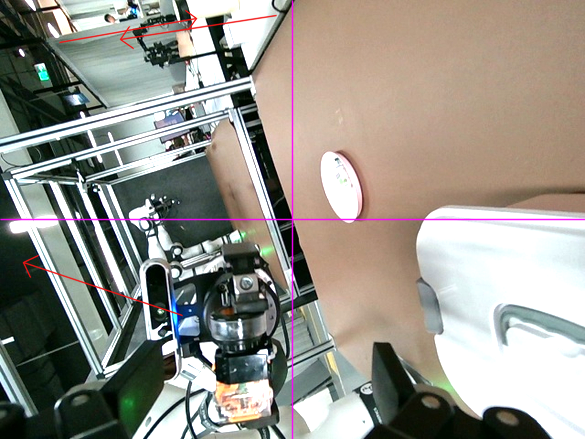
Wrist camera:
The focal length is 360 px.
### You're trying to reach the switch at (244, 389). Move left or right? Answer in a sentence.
With the gripper as reference, the switch at (244, 389) sits to the left.

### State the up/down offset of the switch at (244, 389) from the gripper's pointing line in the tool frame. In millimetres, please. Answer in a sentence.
The up/down move of the end effector in its own frame that lines it up with the switch at (244, 389) is 111 millimetres down.

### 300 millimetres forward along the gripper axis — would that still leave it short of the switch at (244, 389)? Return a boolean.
false

